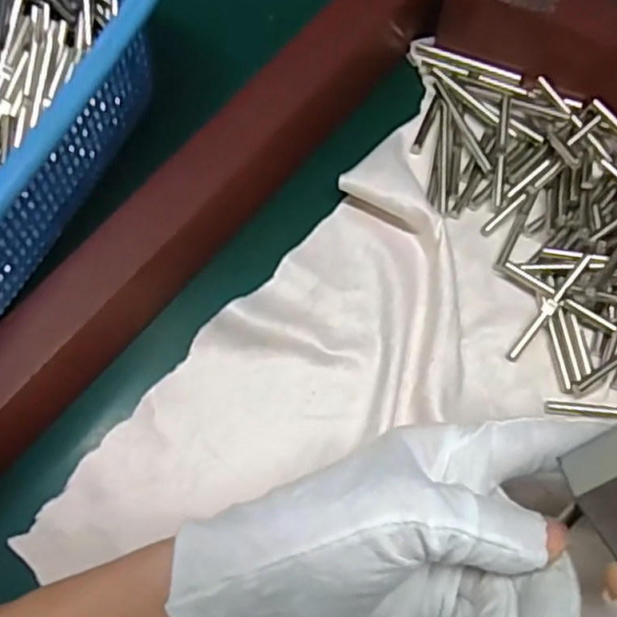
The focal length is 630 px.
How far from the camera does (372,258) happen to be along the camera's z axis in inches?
11.44

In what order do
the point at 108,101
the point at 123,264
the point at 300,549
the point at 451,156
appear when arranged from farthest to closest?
the point at 451,156 > the point at 108,101 > the point at 123,264 > the point at 300,549

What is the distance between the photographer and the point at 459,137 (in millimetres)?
319

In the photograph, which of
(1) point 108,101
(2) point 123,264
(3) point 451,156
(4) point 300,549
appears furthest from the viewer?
(3) point 451,156

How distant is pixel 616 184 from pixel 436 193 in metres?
0.080

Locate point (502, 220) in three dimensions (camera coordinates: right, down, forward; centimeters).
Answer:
(8.8, -3.8, 29.8)

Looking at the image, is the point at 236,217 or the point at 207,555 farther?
the point at 236,217

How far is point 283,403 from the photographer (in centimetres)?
26.7

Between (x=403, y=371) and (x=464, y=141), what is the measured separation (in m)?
0.119

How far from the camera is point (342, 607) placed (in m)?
0.164

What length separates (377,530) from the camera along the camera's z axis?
159 millimetres

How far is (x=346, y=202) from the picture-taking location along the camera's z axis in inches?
12.07

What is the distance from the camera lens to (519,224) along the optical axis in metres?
0.299

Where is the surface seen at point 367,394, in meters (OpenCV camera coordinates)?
(0.025, 0.037, 0.265)

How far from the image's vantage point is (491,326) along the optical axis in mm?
280

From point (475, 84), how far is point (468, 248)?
84mm

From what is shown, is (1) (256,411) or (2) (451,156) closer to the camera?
(1) (256,411)

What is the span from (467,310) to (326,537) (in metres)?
0.150

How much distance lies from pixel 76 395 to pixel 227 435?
6.7 cm

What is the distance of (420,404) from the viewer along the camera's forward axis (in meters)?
0.260

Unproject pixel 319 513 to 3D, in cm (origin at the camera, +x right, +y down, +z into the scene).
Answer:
(0.3, 5.6, 16.7)

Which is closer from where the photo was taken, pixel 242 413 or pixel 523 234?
pixel 242 413

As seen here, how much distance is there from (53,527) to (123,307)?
0.308 feet
